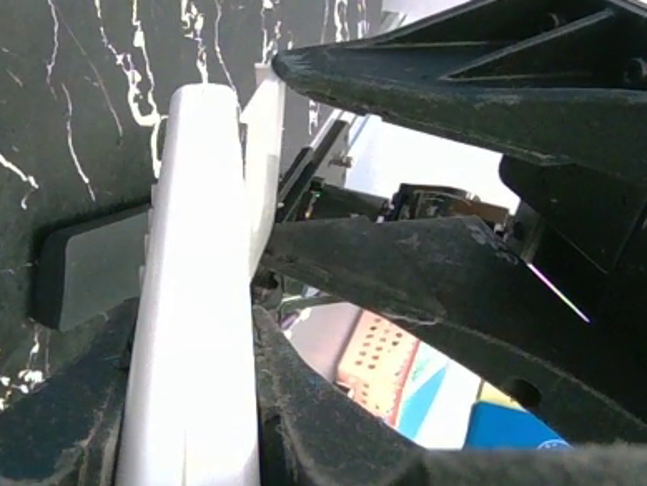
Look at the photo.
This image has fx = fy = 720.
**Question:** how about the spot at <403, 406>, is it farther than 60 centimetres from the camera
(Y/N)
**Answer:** Y

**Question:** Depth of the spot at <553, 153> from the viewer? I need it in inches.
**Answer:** ~6.3 inches

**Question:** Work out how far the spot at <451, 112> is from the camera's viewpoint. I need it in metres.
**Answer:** ~0.160 metres

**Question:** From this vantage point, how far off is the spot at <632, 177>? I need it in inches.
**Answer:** ~6.1 inches

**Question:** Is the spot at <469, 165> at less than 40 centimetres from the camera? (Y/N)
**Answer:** N

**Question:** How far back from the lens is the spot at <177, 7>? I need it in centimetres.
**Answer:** ~30.6 centimetres

